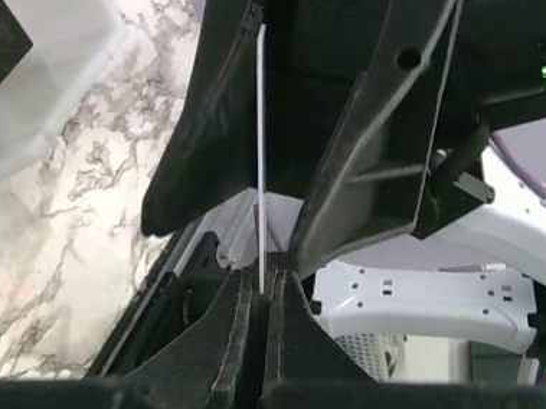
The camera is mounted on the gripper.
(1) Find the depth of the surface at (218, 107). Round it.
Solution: Its depth is about 0.19m.
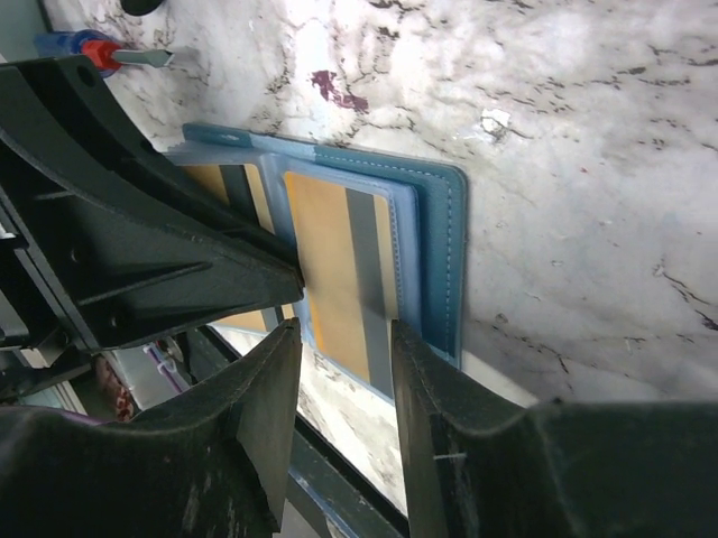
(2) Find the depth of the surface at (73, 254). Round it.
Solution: Its depth is about 0.16m.
